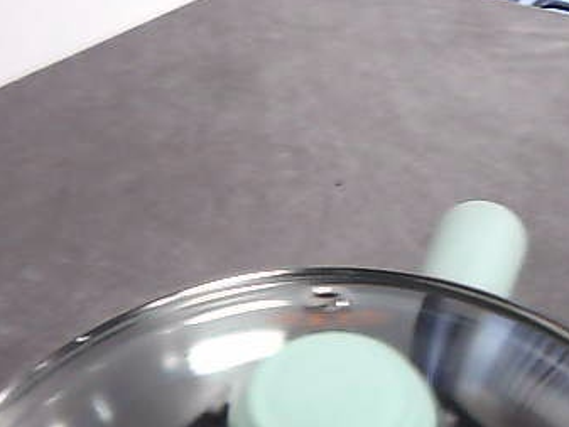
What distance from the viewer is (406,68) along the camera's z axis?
636mm

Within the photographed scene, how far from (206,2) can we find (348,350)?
2.271ft

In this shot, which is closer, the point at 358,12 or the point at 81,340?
the point at 81,340

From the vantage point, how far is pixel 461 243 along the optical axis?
0.790 ft

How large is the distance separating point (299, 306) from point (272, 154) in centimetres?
35.5

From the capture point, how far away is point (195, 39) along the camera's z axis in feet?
2.261

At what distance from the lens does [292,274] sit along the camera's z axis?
0.184 m

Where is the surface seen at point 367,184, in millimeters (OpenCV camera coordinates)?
(54, -19, 495)

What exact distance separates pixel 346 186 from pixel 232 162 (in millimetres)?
81

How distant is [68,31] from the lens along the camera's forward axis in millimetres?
652

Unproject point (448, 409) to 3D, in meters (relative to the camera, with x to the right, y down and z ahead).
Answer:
(0.024, 0.029, 0.112)

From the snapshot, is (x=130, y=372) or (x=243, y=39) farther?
(x=243, y=39)

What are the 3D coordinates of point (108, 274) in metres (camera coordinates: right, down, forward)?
(-0.096, 0.033, 0.425)

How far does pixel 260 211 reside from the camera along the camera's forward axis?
0.472 meters

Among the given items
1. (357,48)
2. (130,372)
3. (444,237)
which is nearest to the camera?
(130,372)

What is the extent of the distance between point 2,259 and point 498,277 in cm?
30.3

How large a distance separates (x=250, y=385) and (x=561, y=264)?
0.355m

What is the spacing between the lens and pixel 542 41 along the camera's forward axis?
679mm

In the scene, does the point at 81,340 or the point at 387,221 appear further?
the point at 387,221

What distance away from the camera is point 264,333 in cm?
17.6

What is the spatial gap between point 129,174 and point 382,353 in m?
0.413

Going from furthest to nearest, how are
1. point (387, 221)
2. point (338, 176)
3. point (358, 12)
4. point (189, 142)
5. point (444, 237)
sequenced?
1. point (358, 12)
2. point (189, 142)
3. point (338, 176)
4. point (387, 221)
5. point (444, 237)

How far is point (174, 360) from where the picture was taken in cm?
16.7
